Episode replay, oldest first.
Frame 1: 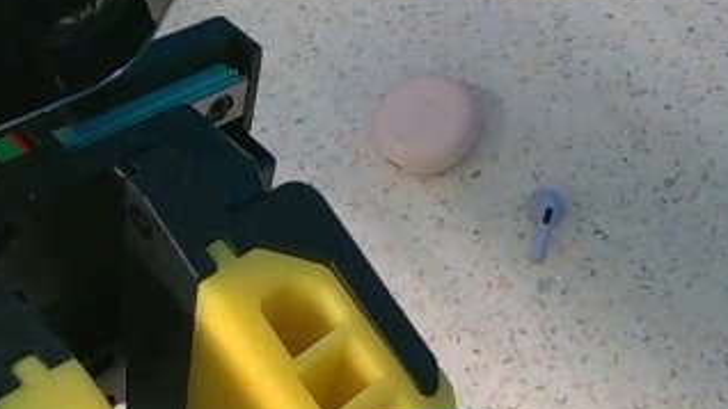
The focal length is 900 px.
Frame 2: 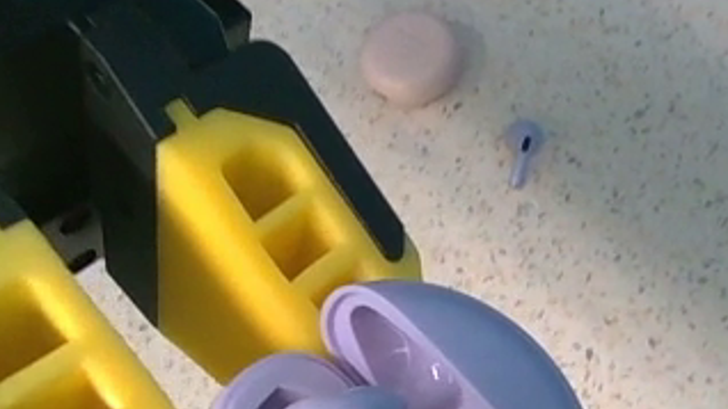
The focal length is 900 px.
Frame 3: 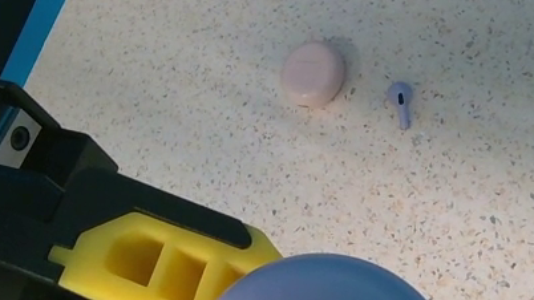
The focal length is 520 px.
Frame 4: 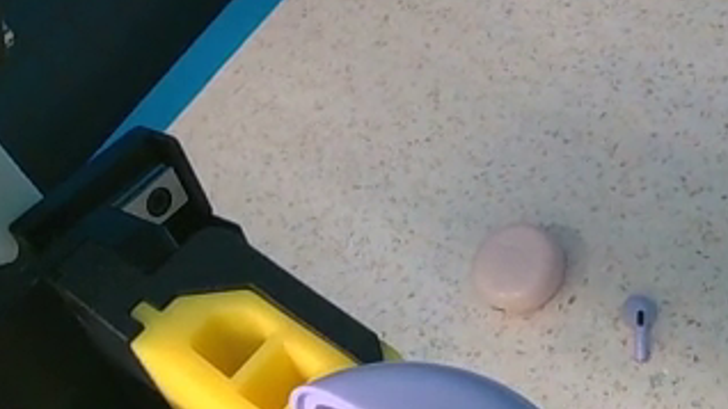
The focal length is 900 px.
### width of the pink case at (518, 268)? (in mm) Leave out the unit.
49

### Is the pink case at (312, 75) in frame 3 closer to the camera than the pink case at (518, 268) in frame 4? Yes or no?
yes

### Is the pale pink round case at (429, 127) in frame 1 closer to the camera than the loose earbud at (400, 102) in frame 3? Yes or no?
no

